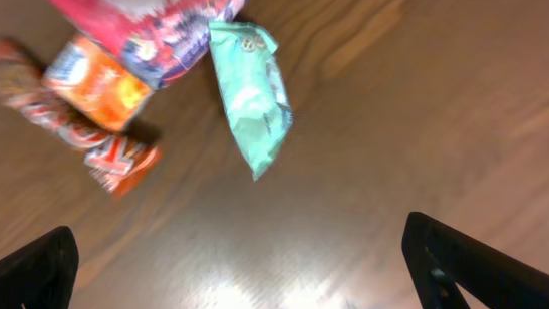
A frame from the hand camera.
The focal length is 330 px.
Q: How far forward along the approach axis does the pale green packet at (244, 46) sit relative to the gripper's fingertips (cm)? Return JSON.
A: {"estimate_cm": 20.4}
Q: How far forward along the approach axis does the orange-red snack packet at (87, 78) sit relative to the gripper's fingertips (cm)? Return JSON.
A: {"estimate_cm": 20.0}
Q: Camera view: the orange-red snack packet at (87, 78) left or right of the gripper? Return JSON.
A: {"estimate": "left"}
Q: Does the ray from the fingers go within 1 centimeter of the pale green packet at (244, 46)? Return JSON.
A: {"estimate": false}
